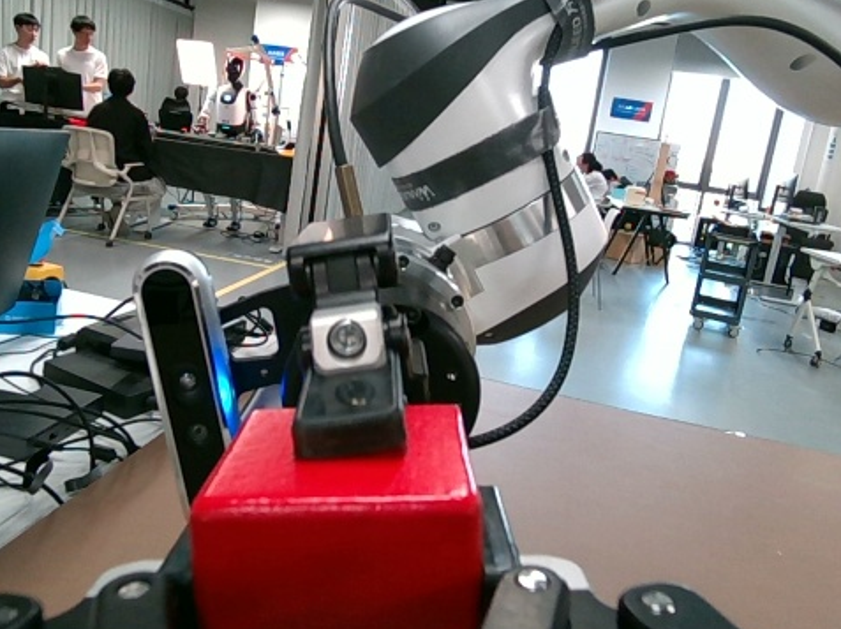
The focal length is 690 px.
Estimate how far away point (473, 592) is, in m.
0.112
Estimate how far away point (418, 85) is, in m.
0.370
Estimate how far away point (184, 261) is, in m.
0.240
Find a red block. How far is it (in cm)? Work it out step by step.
Pixel: (339, 566)
Opposite edges: (193, 542), (482, 542)
Size in pixels = 482 - 193 = 289 px
Real size ≈ 4.7 cm
Distance from the camera = focal length · real size / size in pixels = 690 · 4.7 / 289 = 11.2 cm
